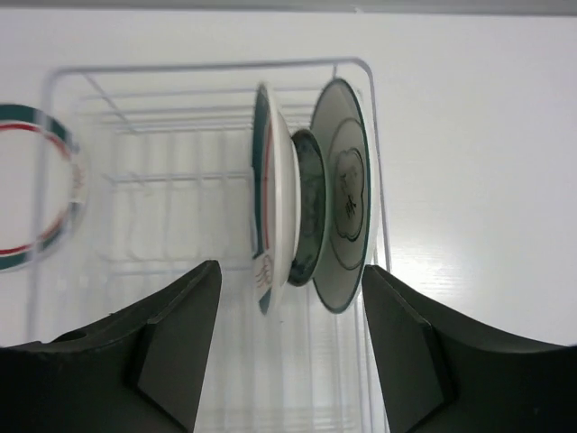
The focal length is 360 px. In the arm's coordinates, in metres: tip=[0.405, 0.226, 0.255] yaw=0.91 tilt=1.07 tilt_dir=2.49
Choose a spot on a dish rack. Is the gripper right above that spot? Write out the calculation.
Dish rack: at (163, 131)
Going straight down, the gripper lands at: (295, 288)
Error right in the picture ~ -0.163 m
Error up in the picture ~ 0.192 m
Picture right, in the arm's axes = (cos(yaw), sin(yaw)) = (cos(0.91), sin(0.91)) = (0.614, 0.790)
Picture up, in the arm's axes = (-sin(yaw), cos(yaw)) = (-0.790, 0.614)
Move = error right * picture right + error up * picture up = -0.163 * (0.614, 0.790) + 0.192 * (-0.790, 0.614) = (-0.252, -0.011) m
Target = tip + move = (0.405, 0.226) + (-0.252, -0.011) = (0.153, 0.215) m
Length of the move = sqrt((-0.252)**2 + (-0.011)**2) = 0.252 m
Lined up (within 0.02 m)? 0.252 >= 0.02, so no
